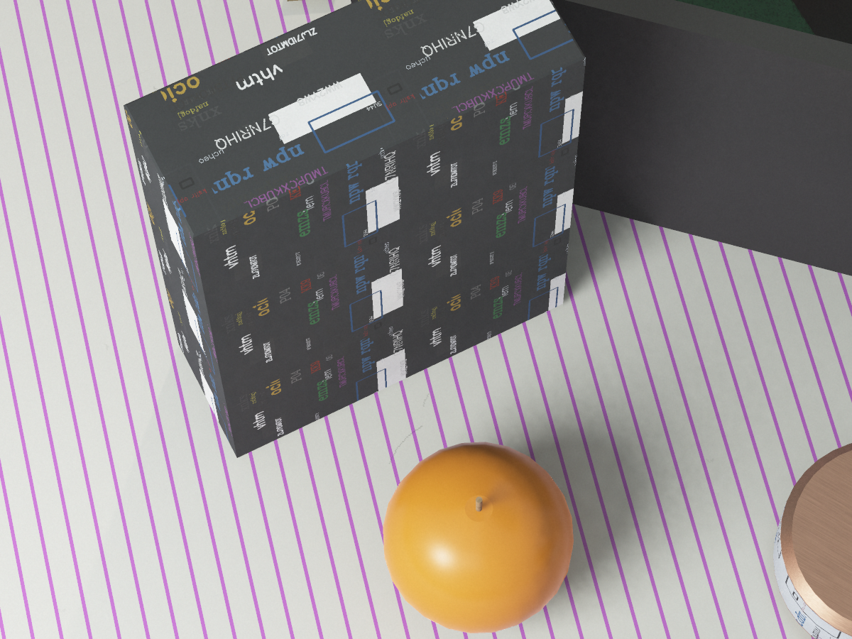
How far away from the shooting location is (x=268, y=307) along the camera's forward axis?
1.035 m

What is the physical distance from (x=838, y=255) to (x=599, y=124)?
0.404ft

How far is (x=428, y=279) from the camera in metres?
1.085

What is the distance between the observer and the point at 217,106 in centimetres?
97.2

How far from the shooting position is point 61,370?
1169 millimetres

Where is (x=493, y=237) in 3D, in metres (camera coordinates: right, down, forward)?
(0.026, -0.032, 1.080)

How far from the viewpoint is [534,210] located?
1.076 metres

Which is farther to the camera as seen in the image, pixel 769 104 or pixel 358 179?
pixel 769 104

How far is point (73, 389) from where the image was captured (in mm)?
1166

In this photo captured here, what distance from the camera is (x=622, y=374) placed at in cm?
116.7

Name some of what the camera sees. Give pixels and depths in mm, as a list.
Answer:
- box (361,200): 993 mm

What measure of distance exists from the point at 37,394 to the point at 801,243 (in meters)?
0.323

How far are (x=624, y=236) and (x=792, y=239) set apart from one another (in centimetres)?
7.2

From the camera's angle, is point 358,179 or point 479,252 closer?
point 358,179

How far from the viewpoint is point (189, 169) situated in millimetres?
963

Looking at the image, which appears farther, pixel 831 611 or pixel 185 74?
pixel 185 74

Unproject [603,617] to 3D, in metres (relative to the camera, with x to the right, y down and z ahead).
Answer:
(0.071, 0.119, 1.126)

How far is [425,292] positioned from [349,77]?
0.142 metres
